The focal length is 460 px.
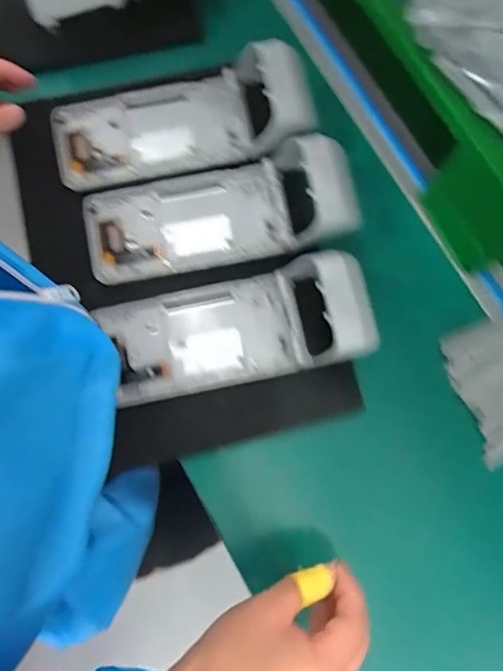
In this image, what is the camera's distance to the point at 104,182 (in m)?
0.41

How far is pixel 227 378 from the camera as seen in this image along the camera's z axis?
37.3cm

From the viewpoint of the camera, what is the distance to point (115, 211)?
39.7 centimetres

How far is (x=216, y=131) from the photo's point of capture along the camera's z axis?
0.42m

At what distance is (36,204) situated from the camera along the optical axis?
439mm

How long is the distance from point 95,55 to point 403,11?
0.913 ft

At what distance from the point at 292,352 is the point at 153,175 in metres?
0.20

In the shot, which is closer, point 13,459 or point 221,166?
point 13,459

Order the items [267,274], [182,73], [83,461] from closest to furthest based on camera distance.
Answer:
[83,461], [267,274], [182,73]

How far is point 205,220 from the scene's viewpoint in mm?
402

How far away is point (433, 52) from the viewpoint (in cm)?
32.1

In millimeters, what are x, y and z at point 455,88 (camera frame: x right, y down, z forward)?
(143, -173, 320)

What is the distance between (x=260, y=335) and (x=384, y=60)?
29.0cm

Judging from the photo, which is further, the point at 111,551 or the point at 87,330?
the point at 111,551

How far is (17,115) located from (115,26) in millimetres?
127

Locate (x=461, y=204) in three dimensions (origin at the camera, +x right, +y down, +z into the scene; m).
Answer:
(0.174, -0.109, 0.379)

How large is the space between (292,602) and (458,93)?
1.170 ft

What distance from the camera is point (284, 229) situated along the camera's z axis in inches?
15.65

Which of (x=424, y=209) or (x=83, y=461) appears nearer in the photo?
(x=83, y=461)

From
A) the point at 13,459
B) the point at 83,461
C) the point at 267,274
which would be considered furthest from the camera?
the point at 267,274

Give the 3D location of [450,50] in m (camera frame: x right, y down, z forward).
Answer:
(0.134, -0.193, 0.309)

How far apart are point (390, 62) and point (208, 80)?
17.3cm

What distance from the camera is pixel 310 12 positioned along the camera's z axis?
1.513 ft
